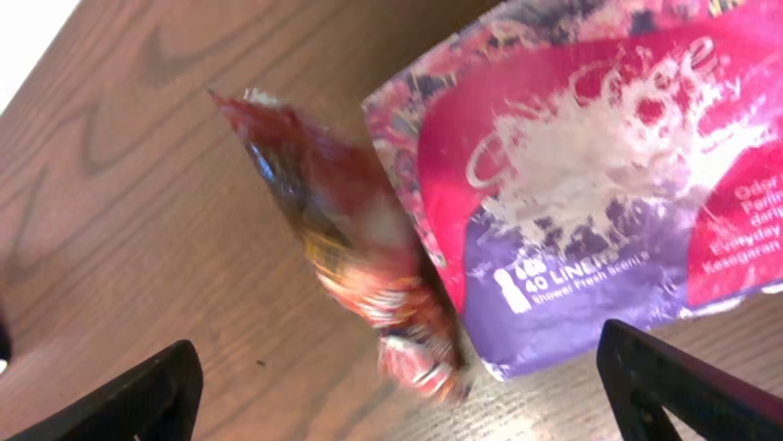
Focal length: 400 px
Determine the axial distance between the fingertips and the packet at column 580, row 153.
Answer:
47mm
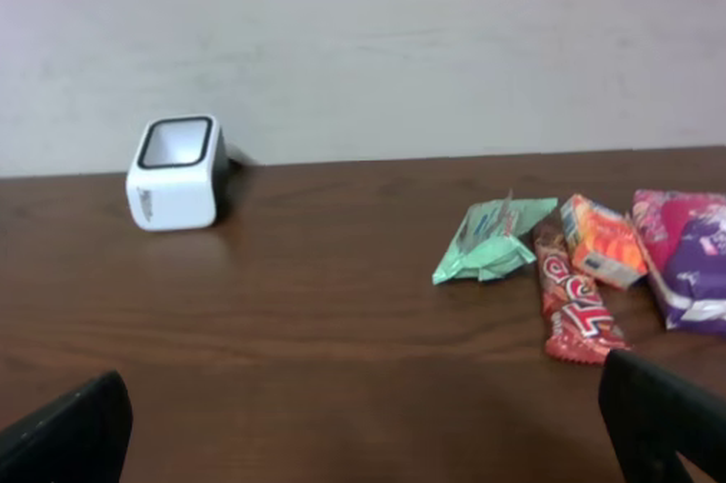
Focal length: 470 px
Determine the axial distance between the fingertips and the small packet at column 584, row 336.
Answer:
175mm
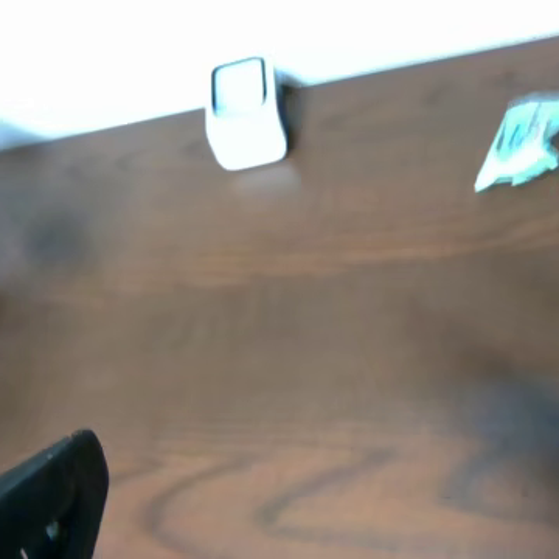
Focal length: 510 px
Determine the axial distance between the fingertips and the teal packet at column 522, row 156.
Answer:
416mm
